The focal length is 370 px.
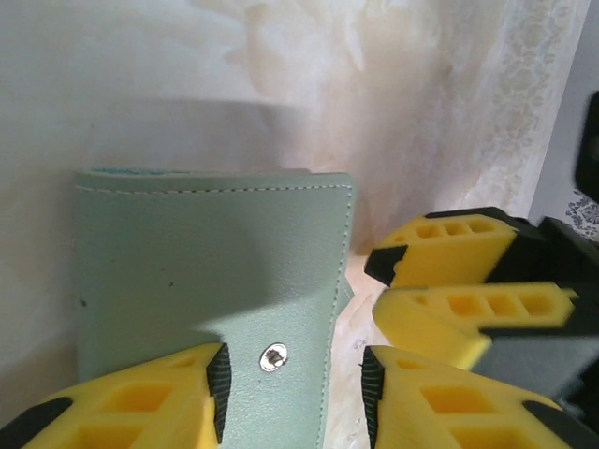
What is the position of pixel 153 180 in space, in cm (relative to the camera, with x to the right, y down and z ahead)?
(-2.6, -0.9, 6.9)

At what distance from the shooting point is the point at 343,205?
0.10 metres

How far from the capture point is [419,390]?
0.07 metres

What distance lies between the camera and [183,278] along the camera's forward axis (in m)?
0.08

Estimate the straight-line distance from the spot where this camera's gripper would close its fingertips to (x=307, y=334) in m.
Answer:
0.02

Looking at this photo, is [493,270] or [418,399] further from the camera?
[493,270]

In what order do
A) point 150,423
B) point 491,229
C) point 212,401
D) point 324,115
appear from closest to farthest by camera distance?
point 150,423 → point 212,401 → point 324,115 → point 491,229

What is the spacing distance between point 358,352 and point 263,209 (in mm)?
151

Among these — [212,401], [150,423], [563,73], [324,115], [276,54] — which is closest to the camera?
[150,423]

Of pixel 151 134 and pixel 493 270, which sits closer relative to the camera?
pixel 151 134

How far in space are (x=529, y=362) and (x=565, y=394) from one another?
0.080 ft

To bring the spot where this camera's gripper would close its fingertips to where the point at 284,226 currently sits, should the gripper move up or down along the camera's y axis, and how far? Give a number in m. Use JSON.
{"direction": "up", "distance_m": 0.034}

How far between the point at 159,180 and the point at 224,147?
0.04m

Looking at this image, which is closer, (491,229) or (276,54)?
(276,54)

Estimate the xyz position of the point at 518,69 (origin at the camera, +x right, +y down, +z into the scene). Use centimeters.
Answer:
(17.8, -12.5, 28.8)

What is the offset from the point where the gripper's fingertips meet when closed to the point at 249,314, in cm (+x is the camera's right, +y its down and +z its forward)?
(-1.2, -1.2, -0.1)

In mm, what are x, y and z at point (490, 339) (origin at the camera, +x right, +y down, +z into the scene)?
(60, 34, 111)

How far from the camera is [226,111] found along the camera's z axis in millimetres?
98

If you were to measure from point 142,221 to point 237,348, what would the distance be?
0.04 m

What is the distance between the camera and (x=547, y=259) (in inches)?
6.34

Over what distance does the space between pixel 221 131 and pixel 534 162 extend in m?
0.48

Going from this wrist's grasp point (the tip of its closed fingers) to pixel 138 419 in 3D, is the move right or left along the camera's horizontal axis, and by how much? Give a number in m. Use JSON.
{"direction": "left", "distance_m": 0.025}

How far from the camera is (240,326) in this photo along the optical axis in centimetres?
9.2

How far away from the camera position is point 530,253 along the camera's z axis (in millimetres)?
161

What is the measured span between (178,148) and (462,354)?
0.10 metres

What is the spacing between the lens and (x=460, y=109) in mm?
222

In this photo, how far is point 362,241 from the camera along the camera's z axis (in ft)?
0.57
